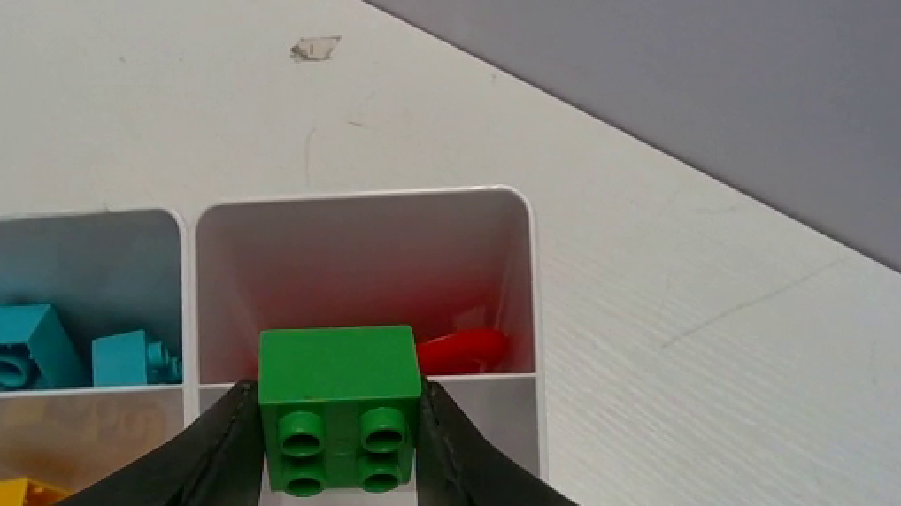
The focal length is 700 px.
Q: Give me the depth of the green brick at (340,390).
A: approx. 13.3 cm
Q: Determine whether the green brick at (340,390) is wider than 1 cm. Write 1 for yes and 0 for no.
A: 1
